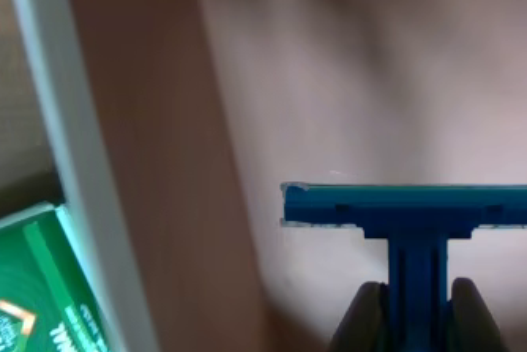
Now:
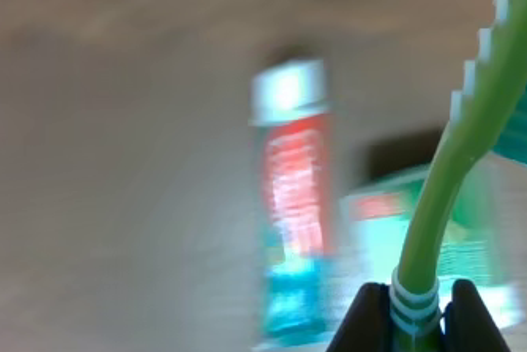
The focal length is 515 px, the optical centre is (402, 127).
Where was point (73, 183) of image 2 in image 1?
out of view
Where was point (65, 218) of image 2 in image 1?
out of view
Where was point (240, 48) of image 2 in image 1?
out of view
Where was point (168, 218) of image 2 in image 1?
out of view
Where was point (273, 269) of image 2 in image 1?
out of view
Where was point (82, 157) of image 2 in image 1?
out of view
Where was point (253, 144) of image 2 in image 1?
out of view
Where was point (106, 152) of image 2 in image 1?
out of view
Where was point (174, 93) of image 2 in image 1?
out of view
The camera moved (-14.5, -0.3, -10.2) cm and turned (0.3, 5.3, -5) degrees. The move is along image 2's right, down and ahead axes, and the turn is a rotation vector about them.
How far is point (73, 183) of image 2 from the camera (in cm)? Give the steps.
Same point in image 1: out of view, so can't triangulate
Depth ≈ 24.3 cm
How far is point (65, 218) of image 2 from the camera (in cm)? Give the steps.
Same point in image 1: out of view, so can't triangulate
Depth ≈ 24.6 cm
